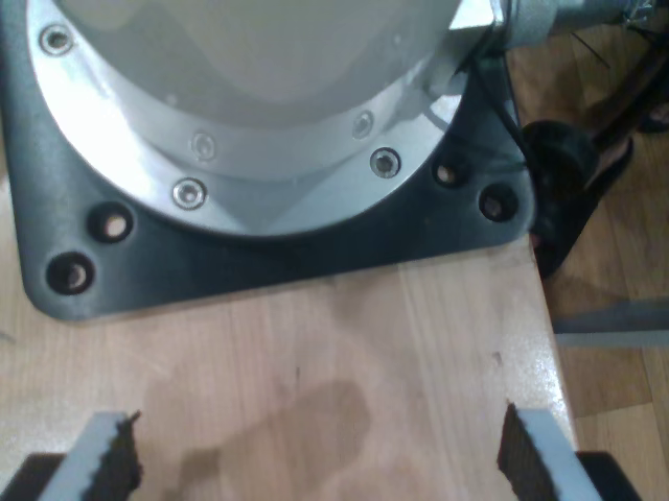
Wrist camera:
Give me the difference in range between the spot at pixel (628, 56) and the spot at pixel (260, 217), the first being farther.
Approx. 900 mm.
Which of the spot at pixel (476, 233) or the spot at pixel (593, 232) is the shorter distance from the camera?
The spot at pixel (476, 233).
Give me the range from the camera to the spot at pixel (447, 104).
Approx. 166 mm.
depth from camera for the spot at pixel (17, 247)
Approx. 178 mm.
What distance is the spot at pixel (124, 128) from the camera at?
Approx. 124 mm.
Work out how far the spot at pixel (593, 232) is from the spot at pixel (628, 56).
Approx. 309 mm.
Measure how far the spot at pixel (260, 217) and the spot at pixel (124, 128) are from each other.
Approx. 46 mm.
